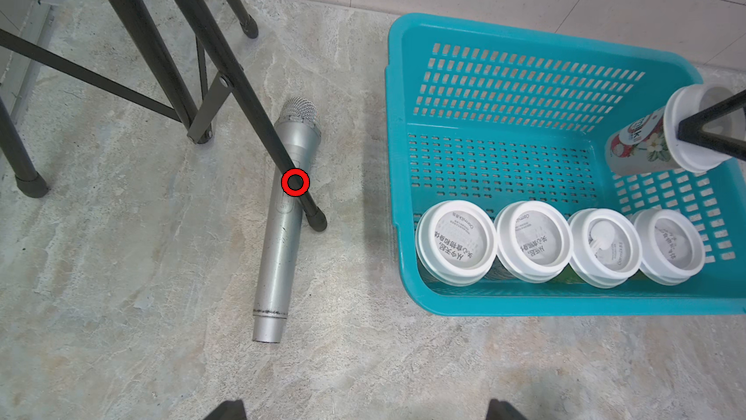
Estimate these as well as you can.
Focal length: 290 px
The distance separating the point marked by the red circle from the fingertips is 0.197 meters.
